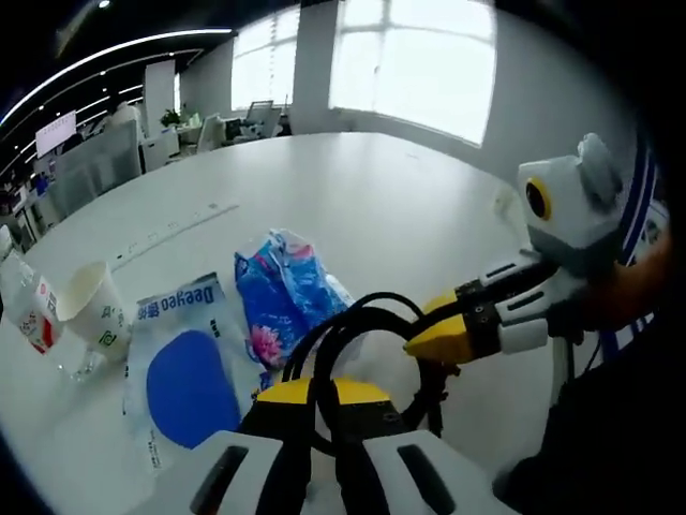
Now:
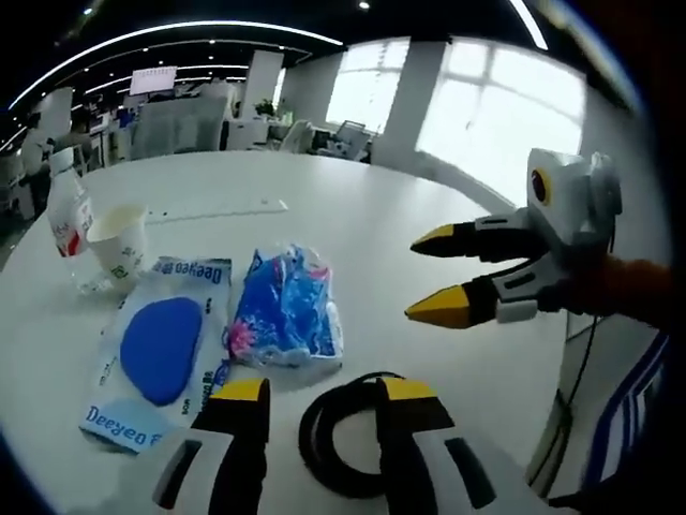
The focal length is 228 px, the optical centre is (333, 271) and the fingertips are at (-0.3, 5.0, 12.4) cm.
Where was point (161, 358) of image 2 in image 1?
[199, 407]
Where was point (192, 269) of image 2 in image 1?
[180, 299]
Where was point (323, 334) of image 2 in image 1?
[338, 306]
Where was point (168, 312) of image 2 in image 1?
[179, 354]
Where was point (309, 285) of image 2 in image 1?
[303, 267]
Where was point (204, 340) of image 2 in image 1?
[230, 364]
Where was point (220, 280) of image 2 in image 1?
[213, 297]
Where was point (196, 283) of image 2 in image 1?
[191, 311]
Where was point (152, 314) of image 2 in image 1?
[164, 364]
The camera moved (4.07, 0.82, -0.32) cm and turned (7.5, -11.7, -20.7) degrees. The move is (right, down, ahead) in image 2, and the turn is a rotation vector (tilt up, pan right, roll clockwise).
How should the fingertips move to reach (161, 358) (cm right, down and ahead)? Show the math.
Same point in image 1: (199, 407)
Lens distortion: too large to triangulate
Depth by eye ≈ 15.4 cm
Right of the camera ≈ -15.9 cm
Down from the camera ≈ 8.1 cm
Offset = (right, down, depth) − fingertips = (-15.9, 8.1, 15.4) − (-0.3, 5.0, 12.4) = (-15.6, 3.1, 3.0) cm
Between the fingers? no
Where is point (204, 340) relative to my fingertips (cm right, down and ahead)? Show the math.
Same point in image 1: (230, 364)
Lens distortion: too large to triangulate
Depth by eye ≈ 18.8 cm
Right of the camera ≈ -12.5 cm
Down from the camera ≈ 6.7 cm
Offset = (right, down, depth) − fingertips = (-12.5, 6.7, 18.8) − (-0.3, 5.0, 12.4) = (-12.2, 1.7, 6.4) cm
Between the fingers? no
